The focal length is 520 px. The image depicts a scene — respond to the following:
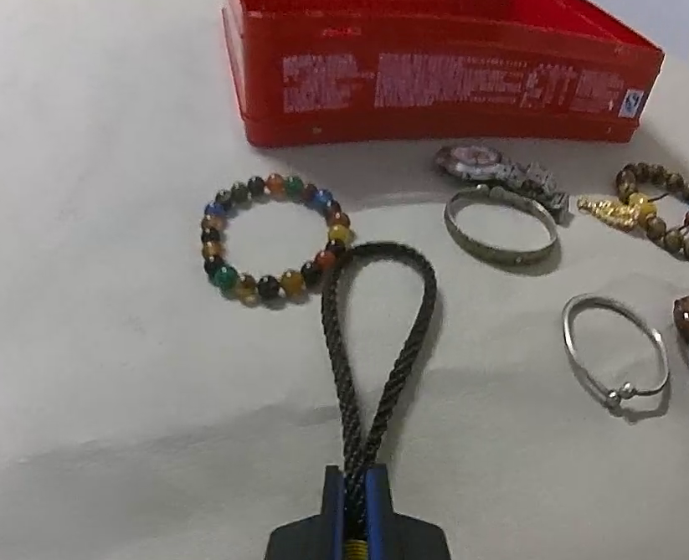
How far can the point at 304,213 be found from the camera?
0.21 m

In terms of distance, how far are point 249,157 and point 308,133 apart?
31 millimetres

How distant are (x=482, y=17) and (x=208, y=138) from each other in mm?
311

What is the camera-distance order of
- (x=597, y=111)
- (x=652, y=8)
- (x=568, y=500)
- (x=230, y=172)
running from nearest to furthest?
1. (x=568, y=500)
2. (x=230, y=172)
3. (x=597, y=111)
4. (x=652, y=8)

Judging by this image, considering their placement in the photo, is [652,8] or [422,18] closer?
[422,18]

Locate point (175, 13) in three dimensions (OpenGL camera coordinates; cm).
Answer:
(-15.0, 24.4, -40.2)

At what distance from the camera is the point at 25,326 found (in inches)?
6.29

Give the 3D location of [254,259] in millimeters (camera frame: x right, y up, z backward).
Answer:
(-33, 8, -189)

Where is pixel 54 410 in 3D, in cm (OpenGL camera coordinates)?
(-9.1, -3.8, -13.8)

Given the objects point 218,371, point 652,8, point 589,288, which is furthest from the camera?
point 652,8

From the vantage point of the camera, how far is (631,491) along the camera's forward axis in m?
0.13

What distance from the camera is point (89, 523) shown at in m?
0.12

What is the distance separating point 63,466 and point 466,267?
0.512 feet

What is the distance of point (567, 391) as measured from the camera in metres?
0.16

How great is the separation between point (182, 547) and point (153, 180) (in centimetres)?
16.3

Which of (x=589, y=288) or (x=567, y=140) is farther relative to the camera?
(x=567, y=140)

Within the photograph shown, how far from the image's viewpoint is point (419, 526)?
0.294ft

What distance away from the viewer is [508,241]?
8.17 inches

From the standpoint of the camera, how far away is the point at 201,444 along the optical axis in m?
0.14

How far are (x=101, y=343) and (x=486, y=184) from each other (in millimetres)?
174

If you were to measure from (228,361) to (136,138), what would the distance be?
0.505 feet

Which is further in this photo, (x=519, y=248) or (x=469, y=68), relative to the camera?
(x=469, y=68)

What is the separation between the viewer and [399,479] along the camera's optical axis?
5.20 inches
